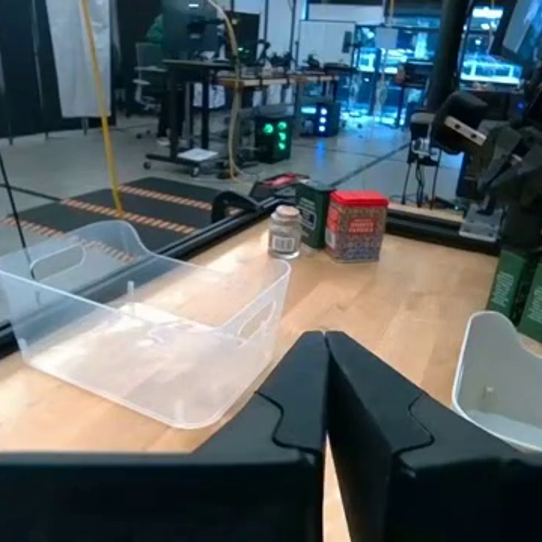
grip width for the red-lidded spice box: 74 millimetres.
est. distance the red-lidded spice box at pixel (359,205) to the small jar at pixel (286,219): 88 millimetres.
